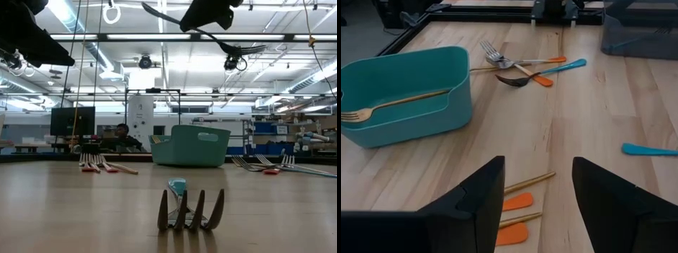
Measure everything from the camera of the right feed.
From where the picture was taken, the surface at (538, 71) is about 47.4 centimetres away.
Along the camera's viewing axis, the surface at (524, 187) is 29.2 centimetres out.
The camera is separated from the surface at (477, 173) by 8.5 centimetres.
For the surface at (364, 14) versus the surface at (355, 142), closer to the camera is the surface at (355, 142).
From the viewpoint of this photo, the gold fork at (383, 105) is 35.6 centimetres away.
